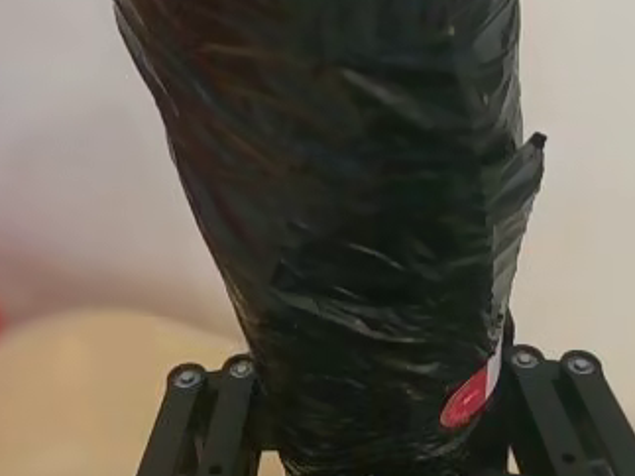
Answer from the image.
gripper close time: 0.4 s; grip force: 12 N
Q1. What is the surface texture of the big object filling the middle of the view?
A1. shiny and wrinkled

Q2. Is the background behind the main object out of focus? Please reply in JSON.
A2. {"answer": "yes"}

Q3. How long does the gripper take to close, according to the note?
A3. 0.4 s

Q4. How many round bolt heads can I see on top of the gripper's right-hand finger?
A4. There are two bolt heads on it.

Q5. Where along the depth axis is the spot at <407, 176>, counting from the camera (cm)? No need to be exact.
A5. 9 centimetres

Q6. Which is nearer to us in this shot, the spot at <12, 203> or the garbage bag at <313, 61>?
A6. the garbage bag at <313, 61>

